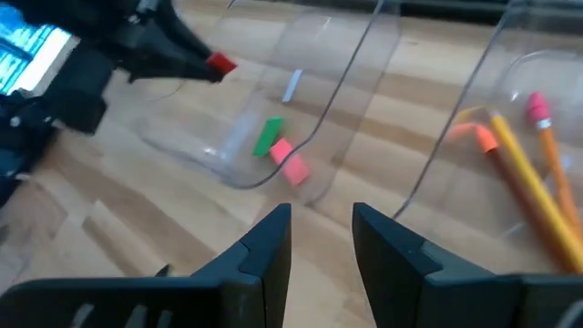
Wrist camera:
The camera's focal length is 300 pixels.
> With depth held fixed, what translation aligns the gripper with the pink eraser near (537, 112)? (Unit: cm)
Right: 18.2 centimetres, then up: 1.4 centimetres
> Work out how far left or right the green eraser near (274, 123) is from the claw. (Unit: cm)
Left: 3.6 centimetres
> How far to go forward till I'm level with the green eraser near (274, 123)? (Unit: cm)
Around 23.4 centimetres
